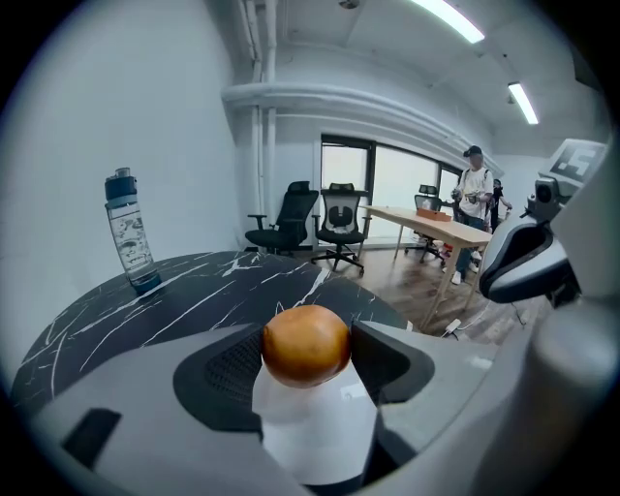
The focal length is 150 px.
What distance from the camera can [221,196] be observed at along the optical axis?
1382mm

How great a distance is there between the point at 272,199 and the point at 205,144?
38.77 inches

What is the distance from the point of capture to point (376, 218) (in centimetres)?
256.8

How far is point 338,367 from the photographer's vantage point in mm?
73

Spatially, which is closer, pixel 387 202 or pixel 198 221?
pixel 198 221

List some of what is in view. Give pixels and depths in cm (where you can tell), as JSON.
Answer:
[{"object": "person", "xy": [475, 204]}, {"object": "food", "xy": [305, 344], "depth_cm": 7.1}, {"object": "plate", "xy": [315, 431]}]

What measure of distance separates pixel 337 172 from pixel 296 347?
8.401 feet

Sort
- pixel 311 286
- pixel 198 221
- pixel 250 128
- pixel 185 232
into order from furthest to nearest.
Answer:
pixel 250 128 → pixel 198 221 → pixel 185 232 → pixel 311 286

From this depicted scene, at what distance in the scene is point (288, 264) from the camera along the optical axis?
0.362 m

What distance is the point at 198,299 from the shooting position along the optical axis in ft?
0.732

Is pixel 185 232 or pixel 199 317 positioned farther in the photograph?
pixel 185 232

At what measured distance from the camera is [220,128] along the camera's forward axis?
3.714ft

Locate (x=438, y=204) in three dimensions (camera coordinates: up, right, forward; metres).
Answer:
(0.820, 2.329, 2.079)

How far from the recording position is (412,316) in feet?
3.526

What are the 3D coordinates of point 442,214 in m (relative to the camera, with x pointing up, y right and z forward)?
(0.317, 1.179, 1.018)

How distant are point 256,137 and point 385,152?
211.7 centimetres

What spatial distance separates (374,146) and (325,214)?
149.5cm

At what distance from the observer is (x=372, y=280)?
1.607 m
